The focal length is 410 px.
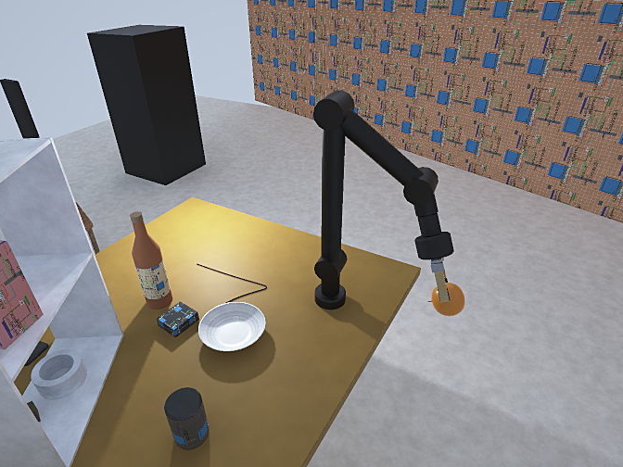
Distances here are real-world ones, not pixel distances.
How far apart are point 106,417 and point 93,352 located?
20.6cm

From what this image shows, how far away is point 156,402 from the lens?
924 mm

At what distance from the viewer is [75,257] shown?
3.010 ft

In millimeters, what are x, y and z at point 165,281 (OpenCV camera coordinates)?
(-419, 137, 1157)

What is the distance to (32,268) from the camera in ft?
2.897

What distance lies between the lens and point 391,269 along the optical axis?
1336 mm

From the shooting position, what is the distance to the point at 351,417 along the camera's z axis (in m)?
1.856

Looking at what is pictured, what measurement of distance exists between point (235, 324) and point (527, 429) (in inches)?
57.13

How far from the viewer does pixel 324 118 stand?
2.913ft

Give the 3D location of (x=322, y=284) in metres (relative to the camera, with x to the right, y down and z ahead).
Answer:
(0.029, 0.146, 1.168)

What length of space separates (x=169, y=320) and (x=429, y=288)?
1.860 metres

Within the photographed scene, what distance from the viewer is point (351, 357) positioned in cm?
103.8

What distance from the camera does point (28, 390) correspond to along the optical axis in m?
0.937

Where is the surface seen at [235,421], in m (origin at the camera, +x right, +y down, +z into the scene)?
(-0.165, 0.409, 0.889)

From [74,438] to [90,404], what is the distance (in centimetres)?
8.1

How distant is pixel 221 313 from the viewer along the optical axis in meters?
1.140

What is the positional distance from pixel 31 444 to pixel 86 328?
0.373 m

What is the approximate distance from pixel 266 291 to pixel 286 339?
0.204m
